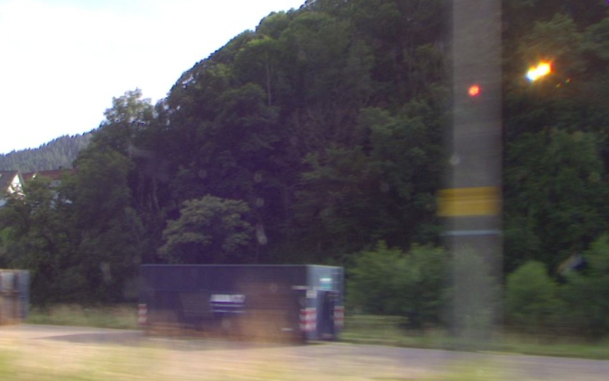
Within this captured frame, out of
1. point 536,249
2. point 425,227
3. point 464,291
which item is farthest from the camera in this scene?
point 425,227

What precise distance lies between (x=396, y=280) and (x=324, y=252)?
45141 millimetres

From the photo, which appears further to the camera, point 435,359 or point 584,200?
point 584,200

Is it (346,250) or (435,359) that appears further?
(346,250)

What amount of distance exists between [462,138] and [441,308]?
46165 millimetres

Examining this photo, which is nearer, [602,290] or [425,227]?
[602,290]

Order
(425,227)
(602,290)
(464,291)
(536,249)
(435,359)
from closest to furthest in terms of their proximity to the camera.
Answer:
1. (435,359)
2. (602,290)
3. (464,291)
4. (536,249)
5. (425,227)

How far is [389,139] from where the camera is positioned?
74578 mm

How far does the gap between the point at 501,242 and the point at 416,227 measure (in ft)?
32.4

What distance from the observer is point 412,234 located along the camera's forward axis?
260ft

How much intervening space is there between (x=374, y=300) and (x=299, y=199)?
43.0 metres

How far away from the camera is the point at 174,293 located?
24028mm

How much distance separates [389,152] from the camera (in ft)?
240

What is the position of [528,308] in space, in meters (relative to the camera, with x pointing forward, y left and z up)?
(32.44, -10.16, -5.32)

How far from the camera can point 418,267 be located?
3412 cm

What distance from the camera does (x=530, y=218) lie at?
65368 mm

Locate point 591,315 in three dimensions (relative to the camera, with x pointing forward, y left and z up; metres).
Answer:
(32.32, -12.85, -5.56)

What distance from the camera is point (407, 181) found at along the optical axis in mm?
76948

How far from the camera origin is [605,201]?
221ft

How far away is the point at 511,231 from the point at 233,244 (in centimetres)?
2818

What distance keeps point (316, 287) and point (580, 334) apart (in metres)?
15.4

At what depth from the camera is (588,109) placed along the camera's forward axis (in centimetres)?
7767

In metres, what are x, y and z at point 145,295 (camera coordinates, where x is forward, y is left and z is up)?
(24.61, 6.02, -3.83)
